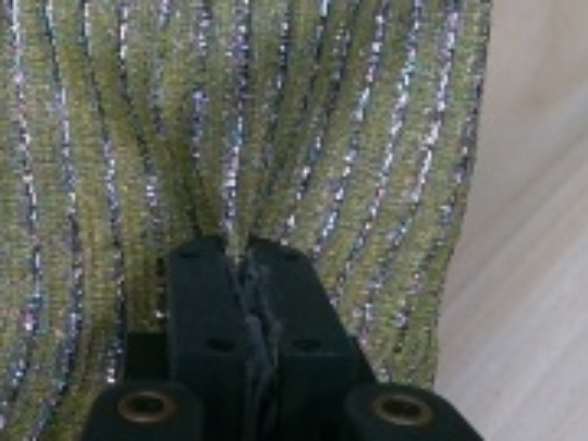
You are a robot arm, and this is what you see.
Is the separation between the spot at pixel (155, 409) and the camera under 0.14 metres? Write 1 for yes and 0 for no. 1
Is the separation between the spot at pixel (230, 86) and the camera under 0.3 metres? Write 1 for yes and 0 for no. 1
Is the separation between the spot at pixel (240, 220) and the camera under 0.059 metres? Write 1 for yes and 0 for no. 0
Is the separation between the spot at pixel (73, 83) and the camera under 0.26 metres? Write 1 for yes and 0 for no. 1
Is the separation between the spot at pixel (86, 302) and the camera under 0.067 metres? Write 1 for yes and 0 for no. 0
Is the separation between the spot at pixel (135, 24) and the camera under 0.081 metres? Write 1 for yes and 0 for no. 0
